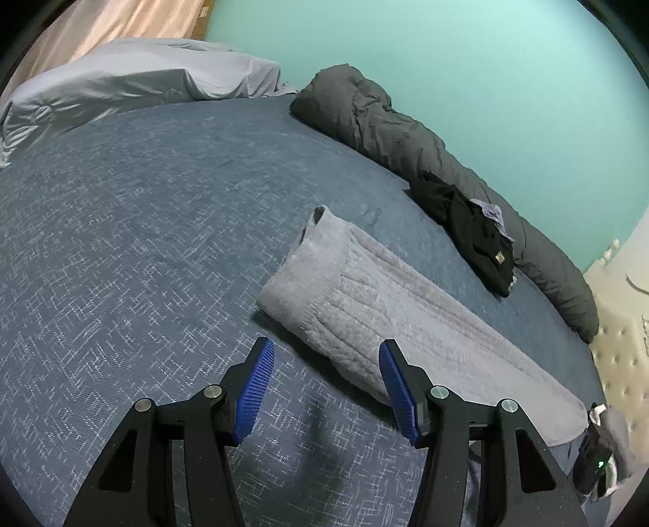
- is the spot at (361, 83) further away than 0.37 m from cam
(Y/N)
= Y
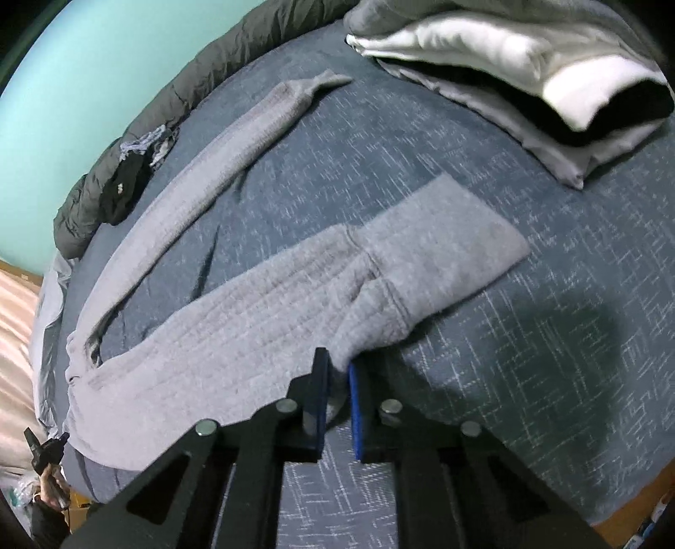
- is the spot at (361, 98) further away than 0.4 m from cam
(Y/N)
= N
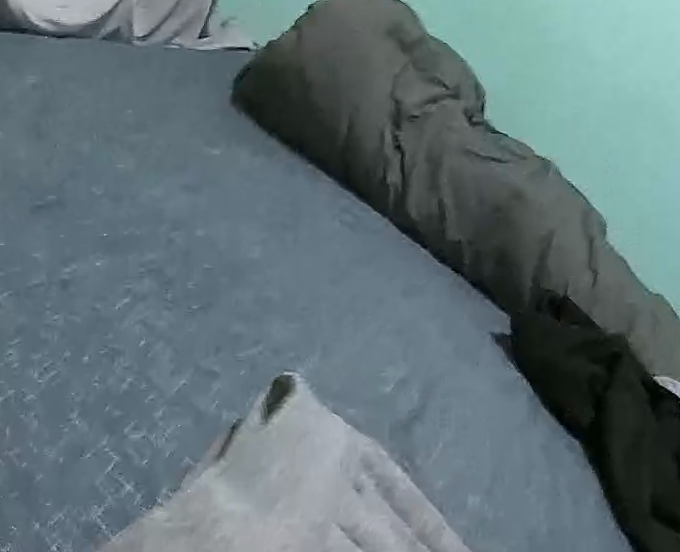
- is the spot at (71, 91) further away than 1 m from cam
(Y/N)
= N
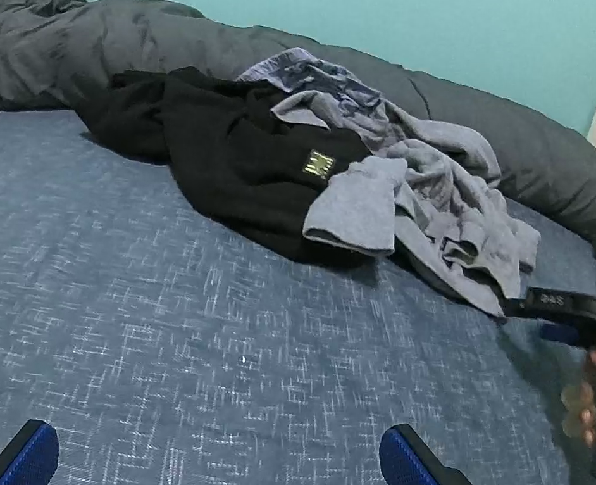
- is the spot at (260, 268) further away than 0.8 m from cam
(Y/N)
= N
